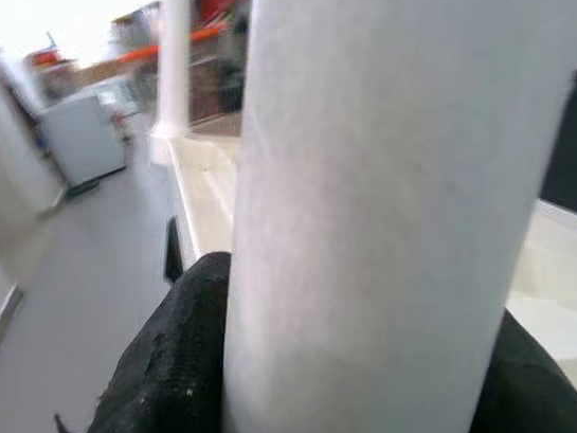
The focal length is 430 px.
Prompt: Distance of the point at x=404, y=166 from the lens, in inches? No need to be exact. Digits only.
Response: 2

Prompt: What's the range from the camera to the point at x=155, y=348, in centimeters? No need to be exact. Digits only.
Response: 6

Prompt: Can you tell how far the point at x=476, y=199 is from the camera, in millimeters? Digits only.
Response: 57

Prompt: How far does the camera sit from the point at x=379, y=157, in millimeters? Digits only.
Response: 55

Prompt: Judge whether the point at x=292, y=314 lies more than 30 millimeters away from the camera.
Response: yes

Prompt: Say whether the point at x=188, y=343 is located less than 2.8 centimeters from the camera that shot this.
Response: no

